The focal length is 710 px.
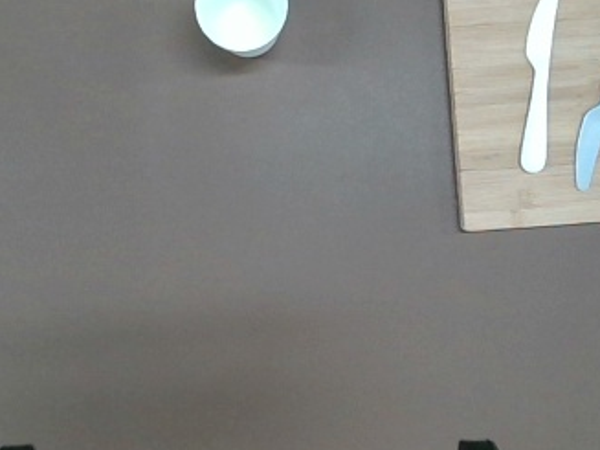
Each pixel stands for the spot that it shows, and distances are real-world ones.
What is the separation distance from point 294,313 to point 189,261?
10.9 cm

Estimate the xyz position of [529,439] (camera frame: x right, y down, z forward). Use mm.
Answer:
(214, 200, 673)

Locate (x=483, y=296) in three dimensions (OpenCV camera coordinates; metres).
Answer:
(0.171, 0.066, 0.667)

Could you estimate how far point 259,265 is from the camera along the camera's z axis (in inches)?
26.31

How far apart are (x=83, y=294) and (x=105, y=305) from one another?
0.077 feet

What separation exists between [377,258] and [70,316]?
29.4 centimetres

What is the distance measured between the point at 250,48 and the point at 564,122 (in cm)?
29.5

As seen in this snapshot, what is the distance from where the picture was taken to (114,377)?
67.5 cm

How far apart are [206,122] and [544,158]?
313 millimetres

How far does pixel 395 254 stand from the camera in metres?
0.666

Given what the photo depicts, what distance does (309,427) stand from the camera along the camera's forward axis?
0.675 m

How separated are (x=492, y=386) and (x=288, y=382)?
19.0cm

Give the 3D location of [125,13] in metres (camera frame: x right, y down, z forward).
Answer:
(-0.164, -0.199, 0.659)

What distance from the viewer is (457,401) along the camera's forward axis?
672 millimetres

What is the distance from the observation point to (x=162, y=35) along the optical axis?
659mm

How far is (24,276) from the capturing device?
672mm

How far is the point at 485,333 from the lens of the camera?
26.32 inches

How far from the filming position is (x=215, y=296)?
670 mm
